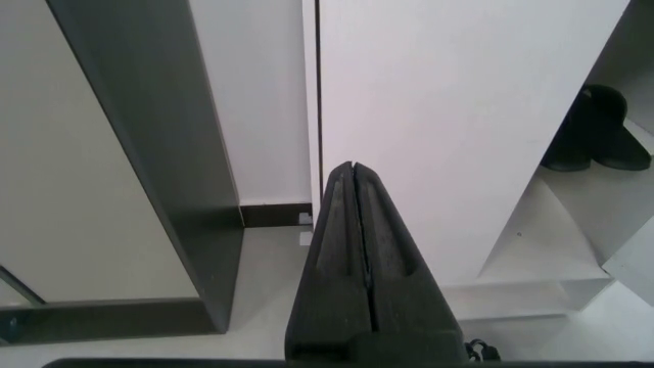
From where the picture was taken, point (546, 194) is about 26.0 in away.
Compared with point (228, 184), point (286, 244) is farther from the lens by 4.2 in.
Of point (202, 303) and point (229, 262), the one sitting further away is point (229, 262).
The depth of point (460, 100) is 12.2 in.
